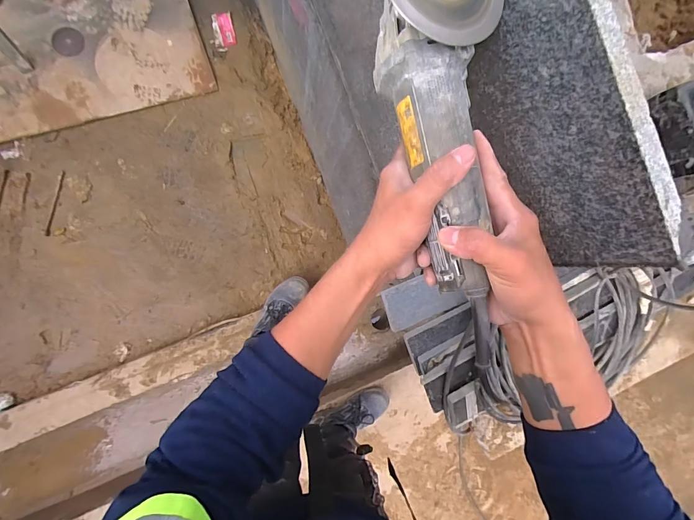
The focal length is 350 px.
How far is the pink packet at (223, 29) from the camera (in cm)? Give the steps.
Edges: (220, 13), (227, 47)
Actual size ~ 12.8 cm
Apparent size = sqrt((227 - 220)**2 + (47 - 13)**2) = 35 px
Depth = focal length * actual size / apparent size = 350 * 12.8 / 35 = 128.0 cm
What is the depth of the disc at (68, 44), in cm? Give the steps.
Edges: (51, 42), (84, 42)
Actual size ~ 11.3 cm
Apparent size = 84 - 51 = 33 px
Depth = focal length * actual size / apparent size = 350 * 11.3 / 33 = 119.8 cm
